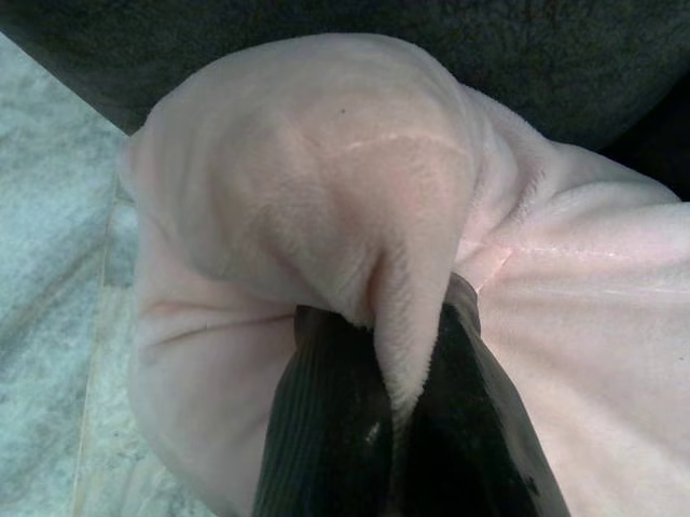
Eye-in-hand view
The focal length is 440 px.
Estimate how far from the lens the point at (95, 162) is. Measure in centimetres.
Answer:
38.6 centimeters.
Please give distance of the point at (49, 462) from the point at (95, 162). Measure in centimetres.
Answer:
24.9 centimeters.
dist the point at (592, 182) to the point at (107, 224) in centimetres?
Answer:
38.4 centimeters.
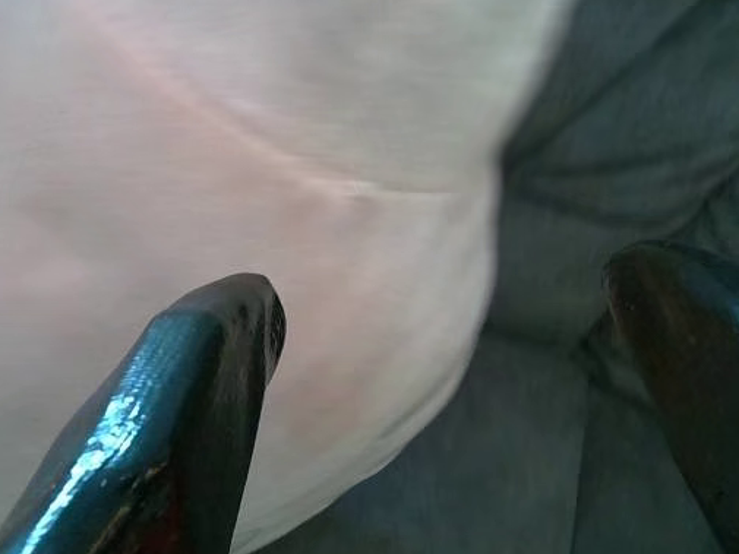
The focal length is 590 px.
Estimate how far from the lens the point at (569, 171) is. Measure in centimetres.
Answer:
44.1 centimeters.
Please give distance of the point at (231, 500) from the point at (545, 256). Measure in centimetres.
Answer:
44.2 centimeters.
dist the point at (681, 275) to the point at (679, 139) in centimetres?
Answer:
39.5 centimeters.
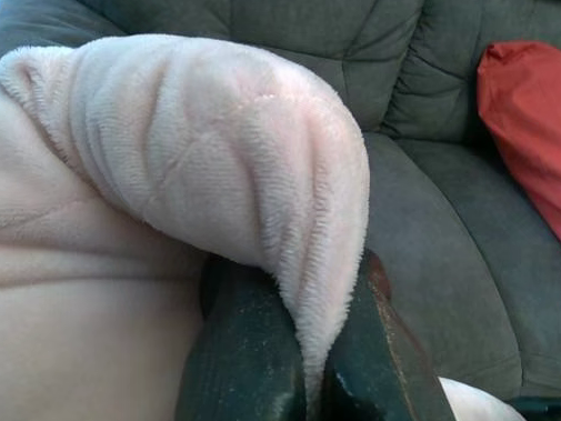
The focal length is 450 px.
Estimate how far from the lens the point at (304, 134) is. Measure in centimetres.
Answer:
6.3 centimeters.
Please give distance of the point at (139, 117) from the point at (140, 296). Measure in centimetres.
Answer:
4.1 centimeters.
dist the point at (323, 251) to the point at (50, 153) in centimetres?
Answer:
6.4 centimeters.
